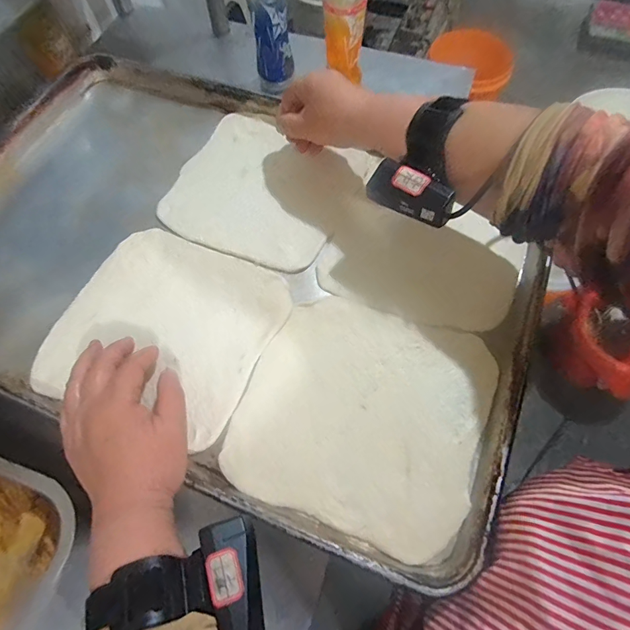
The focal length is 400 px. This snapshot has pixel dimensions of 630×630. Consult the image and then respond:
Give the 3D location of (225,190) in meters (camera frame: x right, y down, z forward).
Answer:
(-0.099, -0.138, 0.440)

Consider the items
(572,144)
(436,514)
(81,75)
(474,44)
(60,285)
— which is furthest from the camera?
(474,44)

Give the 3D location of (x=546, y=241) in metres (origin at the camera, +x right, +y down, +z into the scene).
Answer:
(0.172, -0.054, 0.295)

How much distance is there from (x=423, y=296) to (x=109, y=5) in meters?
1.03

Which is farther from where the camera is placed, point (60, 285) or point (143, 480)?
point (60, 285)

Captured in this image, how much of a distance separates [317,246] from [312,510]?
24.0cm

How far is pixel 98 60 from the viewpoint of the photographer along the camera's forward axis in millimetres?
509

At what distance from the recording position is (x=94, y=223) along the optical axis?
44.9cm

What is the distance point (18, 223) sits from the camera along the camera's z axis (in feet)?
1.45

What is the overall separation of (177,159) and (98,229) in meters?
0.12

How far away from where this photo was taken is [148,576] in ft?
0.78

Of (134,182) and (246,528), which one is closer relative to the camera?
(246,528)

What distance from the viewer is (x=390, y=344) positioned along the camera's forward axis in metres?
0.36

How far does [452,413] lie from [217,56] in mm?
905

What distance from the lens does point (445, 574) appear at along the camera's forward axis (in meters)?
0.28

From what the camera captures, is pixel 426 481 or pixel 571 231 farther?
pixel 426 481

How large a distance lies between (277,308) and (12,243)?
1.008 ft

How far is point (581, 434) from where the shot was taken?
122.4 centimetres

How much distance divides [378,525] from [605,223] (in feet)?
0.86

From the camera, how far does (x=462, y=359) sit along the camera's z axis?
35.5cm

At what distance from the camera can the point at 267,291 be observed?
0.39 metres

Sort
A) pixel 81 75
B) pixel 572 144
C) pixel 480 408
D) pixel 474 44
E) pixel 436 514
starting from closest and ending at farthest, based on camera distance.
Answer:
pixel 572 144 → pixel 436 514 → pixel 480 408 → pixel 81 75 → pixel 474 44

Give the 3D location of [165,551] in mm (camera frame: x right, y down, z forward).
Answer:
(-94, 150, 252)
